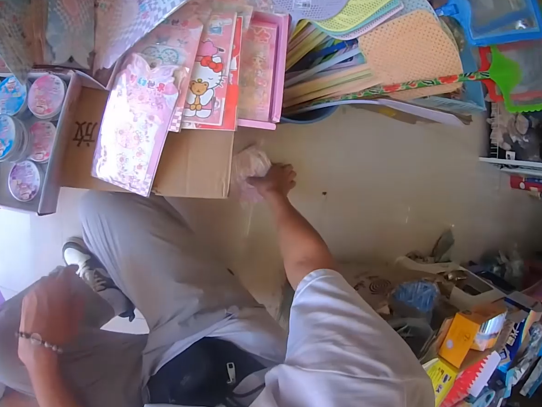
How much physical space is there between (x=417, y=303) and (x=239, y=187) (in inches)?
23.52

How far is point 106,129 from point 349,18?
0.434 m

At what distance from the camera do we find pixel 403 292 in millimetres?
675

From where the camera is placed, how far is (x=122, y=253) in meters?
0.452

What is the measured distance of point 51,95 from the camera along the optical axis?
30.6cm

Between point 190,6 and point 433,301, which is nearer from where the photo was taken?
point 190,6

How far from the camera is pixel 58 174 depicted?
0.339 metres

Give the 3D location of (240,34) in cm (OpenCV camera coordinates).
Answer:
(-4.2, -25.6, 37.3)

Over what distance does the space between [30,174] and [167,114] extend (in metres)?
0.245

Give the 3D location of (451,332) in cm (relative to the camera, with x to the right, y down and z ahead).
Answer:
(49.7, 35.7, 59.7)

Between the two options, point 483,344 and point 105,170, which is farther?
point 483,344

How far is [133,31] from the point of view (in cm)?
30.4

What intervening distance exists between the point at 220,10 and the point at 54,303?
1.620 ft

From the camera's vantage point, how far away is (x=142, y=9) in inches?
11.55

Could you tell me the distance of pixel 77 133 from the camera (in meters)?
0.373

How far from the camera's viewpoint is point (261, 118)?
0.437m

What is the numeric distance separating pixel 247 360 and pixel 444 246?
3.437ft

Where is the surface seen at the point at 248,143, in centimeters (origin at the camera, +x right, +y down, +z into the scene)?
(-6.0, -16.4, 76.1)

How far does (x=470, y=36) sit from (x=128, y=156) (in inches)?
23.01

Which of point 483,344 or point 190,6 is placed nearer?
point 190,6

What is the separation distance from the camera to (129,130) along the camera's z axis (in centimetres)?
37.2
